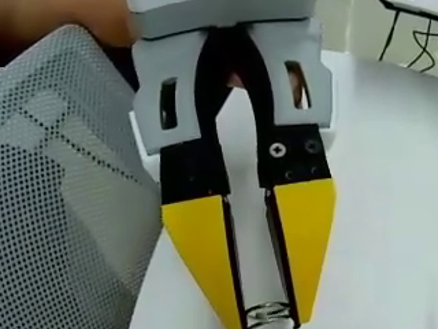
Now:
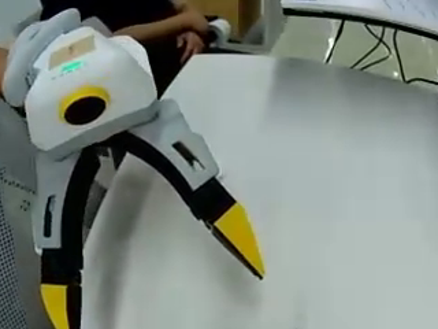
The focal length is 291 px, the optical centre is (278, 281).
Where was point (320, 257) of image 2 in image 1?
out of view
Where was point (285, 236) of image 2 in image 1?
[406, 212]
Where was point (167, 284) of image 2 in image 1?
hidden
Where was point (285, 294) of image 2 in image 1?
[417, 268]
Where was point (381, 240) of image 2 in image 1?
out of view
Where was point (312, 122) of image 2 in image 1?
[401, 113]
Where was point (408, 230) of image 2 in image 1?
out of view
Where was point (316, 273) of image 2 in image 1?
out of view
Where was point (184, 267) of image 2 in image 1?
hidden
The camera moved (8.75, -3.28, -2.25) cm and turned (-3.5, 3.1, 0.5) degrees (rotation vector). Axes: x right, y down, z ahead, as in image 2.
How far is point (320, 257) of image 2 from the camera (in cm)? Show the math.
In image 1: out of view, so can't triangulate
Depth by eye ~ 23.8 cm
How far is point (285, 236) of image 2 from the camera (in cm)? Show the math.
In image 1: (406, 212)
Lens distortion: too large to triangulate
Depth by eye ~ 24.2 cm
